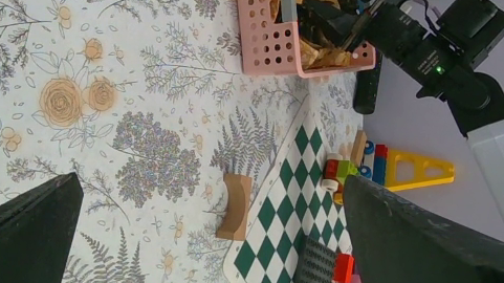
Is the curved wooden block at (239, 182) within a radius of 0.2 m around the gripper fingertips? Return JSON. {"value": false}
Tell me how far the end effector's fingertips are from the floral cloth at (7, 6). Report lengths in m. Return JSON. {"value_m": 0.251}
